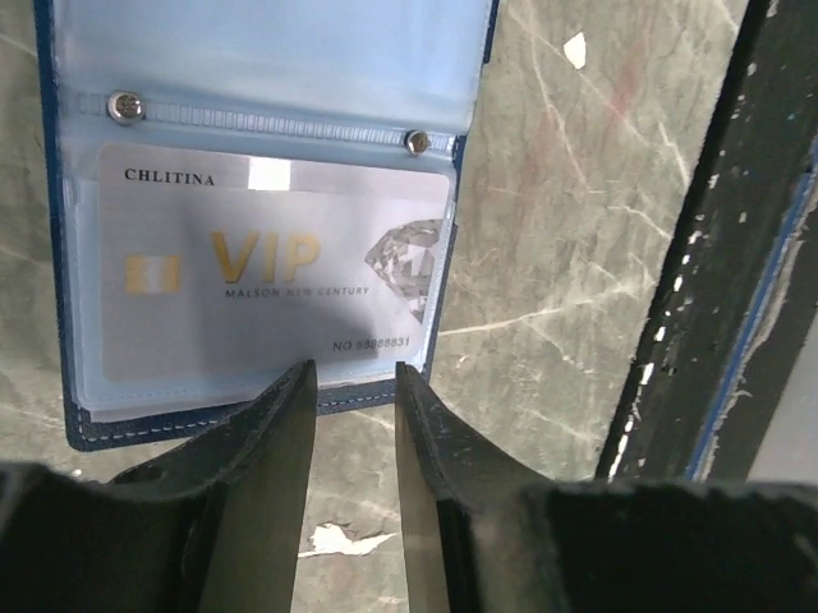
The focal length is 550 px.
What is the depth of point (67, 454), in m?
0.139
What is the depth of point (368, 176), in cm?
13.8
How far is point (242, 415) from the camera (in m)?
0.103
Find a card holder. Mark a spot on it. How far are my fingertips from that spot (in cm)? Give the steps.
Where the fingertips would meet: at (354, 374), depth ≈ 14.9 cm
Card holder: at (256, 141), depth ≈ 12.4 cm
Forward = object depth − fingertip depth = 12.4 − 14.9 = -2.5 cm
Right of the fingertips ≈ -2.1 cm
Down from the fingertips ≈ -5.5 cm
Distance = √(forward² + right² + down²) = √((-2.5)² + (-2.1)² + (-5.5)²) = 6.4 cm
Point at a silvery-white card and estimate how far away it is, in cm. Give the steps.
Location: (271, 256)
Edge pixels: (101, 263), (437, 263)
Size in the image = 437 − 101 = 336 px
Real size ≈ 8.5 cm
Depth = focal length × real size / size in the image = 550 × 8.5 / 336 = 13.9 cm
